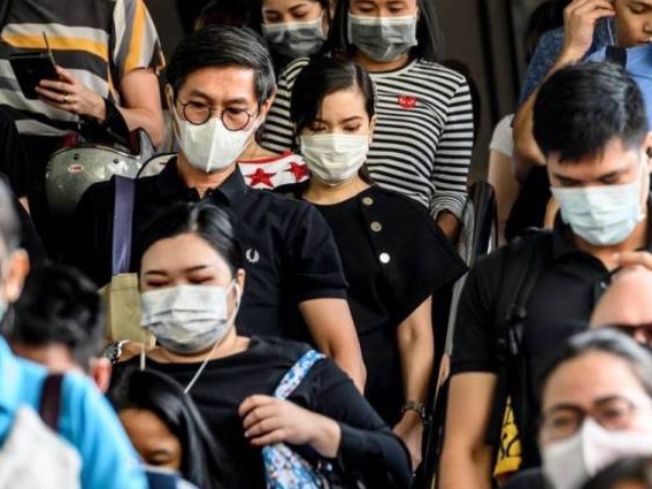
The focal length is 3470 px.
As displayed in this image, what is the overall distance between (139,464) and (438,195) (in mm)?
4632

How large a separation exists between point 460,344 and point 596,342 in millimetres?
1156

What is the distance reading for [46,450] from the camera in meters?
6.06

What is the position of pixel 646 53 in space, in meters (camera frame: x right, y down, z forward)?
(0.96, -0.57, 10.40)

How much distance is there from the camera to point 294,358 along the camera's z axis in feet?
27.9

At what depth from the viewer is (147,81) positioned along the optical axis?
38.1 feet

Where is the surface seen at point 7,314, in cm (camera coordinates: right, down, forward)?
(-79, 17, 862)

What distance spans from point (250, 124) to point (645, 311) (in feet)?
7.65

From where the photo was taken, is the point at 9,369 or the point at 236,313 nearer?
the point at 9,369

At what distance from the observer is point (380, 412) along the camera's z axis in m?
10.1

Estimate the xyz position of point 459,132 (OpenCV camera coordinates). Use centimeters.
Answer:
(44, -37, 1148)

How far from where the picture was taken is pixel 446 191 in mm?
11327

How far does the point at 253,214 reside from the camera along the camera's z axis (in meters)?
9.57

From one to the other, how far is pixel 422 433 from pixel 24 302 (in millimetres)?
3092

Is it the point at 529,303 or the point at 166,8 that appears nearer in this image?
the point at 529,303

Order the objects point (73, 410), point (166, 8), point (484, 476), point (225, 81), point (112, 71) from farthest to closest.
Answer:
point (166, 8) → point (112, 71) → point (225, 81) → point (484, 476) → point (73, 410)

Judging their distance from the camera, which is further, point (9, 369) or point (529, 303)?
point (529, 303)

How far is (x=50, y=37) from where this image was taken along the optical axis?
11.4 m

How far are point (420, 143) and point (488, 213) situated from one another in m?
0.44

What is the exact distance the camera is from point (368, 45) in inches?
450

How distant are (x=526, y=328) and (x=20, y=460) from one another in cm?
242

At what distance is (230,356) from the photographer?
27.9ft

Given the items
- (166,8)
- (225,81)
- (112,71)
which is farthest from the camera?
(166,8)
